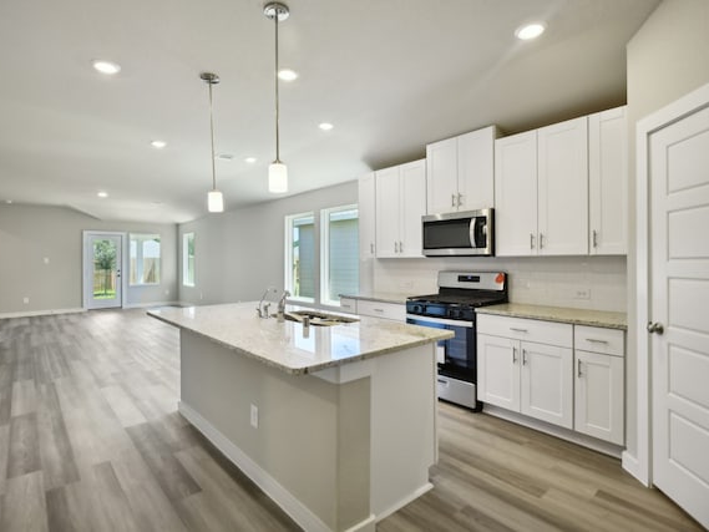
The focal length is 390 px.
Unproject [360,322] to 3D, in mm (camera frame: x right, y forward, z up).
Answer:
(36, 2474, -359)

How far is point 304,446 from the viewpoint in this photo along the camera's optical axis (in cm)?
185

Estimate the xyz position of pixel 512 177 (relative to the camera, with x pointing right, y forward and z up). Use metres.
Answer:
(1.29, 3.22, 0.73)

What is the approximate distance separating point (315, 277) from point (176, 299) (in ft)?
22.0

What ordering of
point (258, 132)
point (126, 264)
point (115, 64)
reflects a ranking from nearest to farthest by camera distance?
1. point (115, 64)
2. point (258, 132)
3. point (126, 264)

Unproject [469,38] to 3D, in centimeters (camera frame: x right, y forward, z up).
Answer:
(63, 216, 126)

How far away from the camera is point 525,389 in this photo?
2871 mm

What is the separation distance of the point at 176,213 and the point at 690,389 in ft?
30.8

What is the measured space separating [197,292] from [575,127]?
9.00 metres

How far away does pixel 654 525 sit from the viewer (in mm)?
1884

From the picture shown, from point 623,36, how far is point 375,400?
2379mm

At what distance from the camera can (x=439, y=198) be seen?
372cm

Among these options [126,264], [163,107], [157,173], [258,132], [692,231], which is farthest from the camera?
[126,264]

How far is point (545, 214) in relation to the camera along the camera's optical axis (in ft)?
9.99

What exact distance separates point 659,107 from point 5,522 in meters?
3.91

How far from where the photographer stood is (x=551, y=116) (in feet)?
10.4

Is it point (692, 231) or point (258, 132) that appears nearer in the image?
point (692, 231)

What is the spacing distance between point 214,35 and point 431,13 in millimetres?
1156

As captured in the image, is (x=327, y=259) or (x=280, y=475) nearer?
(x=280, y=475)

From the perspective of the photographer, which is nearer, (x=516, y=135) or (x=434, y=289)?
(x=516, y=135)

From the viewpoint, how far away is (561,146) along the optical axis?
2935mm

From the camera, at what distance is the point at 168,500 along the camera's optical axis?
6.64ft

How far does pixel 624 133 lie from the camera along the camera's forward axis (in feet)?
8.64
